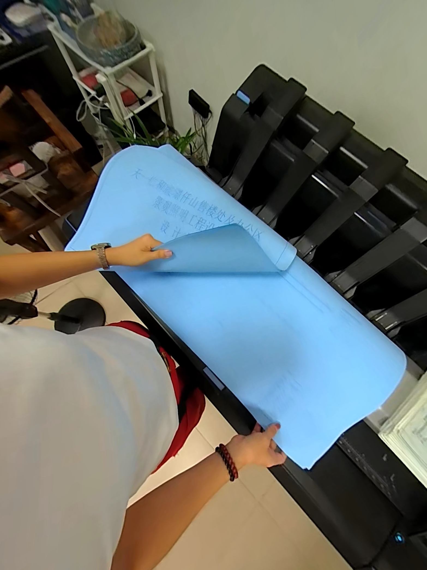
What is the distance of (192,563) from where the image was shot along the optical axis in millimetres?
1170

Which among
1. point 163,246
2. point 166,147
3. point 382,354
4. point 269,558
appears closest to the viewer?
point 163,246

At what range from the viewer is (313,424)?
0.49 meters

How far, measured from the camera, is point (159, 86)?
42.39 inches

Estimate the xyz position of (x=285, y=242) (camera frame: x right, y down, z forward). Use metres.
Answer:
(0.197, -0.115, 0.561)

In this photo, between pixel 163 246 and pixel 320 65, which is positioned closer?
pixel 163 246

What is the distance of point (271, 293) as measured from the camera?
52.9 centimetres

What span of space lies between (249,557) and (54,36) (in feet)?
10.12

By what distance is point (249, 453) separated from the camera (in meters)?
0.42

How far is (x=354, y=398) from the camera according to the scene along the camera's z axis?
48.1 centimetres

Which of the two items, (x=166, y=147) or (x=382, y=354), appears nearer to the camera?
(x=382, y=354)

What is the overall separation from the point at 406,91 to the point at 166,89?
42.18 inches

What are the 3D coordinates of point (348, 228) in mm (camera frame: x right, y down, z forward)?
(365, -154, 557)

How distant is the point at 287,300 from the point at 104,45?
1.40 metres

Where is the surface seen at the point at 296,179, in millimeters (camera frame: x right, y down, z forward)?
(232, -294, 572)

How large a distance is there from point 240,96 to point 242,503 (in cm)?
200.7

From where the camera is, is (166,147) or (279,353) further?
(166,147)

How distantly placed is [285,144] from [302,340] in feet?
1.85

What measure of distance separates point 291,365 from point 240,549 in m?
1.47

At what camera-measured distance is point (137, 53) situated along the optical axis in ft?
2.95

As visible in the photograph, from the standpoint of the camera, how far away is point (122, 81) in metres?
1.16

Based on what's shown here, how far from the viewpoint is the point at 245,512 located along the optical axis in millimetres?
1248

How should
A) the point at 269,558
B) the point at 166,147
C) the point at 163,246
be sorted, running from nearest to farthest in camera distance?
the point at 163,246 < the point at 166,147 < the point at 269,558
